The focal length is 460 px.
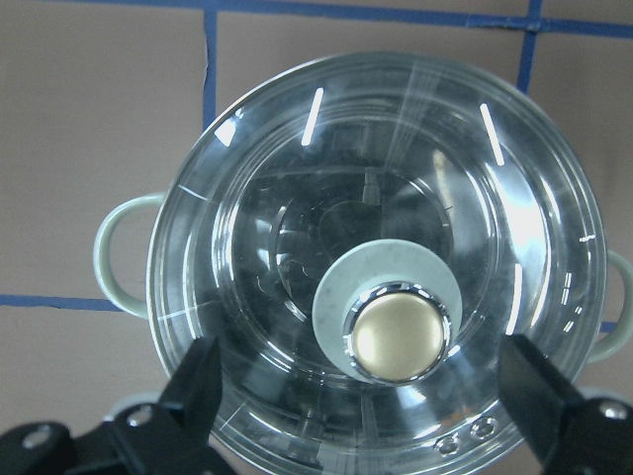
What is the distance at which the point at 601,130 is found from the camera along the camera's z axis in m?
0.357

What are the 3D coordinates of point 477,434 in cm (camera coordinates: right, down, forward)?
(8.5, 11.1, 25.9)

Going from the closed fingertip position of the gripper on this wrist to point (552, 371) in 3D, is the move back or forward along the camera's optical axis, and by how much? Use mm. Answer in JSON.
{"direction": "back", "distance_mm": 40}

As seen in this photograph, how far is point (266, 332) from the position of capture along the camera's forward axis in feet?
1.063

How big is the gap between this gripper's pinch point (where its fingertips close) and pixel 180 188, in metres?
0.129

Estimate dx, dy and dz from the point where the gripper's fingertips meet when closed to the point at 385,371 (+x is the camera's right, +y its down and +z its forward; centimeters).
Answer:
(1.3, 1.5, 2.5)

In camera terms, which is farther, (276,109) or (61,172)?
(61,172)

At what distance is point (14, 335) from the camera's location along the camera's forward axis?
38.2 cm

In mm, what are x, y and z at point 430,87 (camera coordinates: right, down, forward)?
(55, -77, 240)

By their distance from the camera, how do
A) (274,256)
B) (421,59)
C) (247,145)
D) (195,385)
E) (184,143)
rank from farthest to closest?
(184,143) → (274,256) → (247,145) → (421,59) → (195,385)

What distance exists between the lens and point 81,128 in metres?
0.353

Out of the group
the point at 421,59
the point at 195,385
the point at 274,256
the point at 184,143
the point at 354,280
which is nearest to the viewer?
the point at 195,385

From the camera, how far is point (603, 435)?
9.1 cm

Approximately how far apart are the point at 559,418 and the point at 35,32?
40.4 cm

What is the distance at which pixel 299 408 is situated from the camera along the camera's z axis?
290mm

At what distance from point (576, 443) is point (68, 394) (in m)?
0.415

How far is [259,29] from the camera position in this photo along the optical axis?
341mm

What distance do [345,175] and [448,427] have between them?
169mm

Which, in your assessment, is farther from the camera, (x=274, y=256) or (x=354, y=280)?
(x=274, y=256)

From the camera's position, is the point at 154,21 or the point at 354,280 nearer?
the point at 354,280

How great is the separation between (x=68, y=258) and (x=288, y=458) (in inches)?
9.50

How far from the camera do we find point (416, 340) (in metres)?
0.181

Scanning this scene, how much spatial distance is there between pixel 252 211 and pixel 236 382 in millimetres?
107

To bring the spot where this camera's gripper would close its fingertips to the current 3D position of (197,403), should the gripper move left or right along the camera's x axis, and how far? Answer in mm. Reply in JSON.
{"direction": "left", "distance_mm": 44}

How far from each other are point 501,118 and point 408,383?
143 millimetres

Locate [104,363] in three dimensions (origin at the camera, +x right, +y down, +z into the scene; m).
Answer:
(-0.185, 0.107, 0.388)

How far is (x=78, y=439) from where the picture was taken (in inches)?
3.96
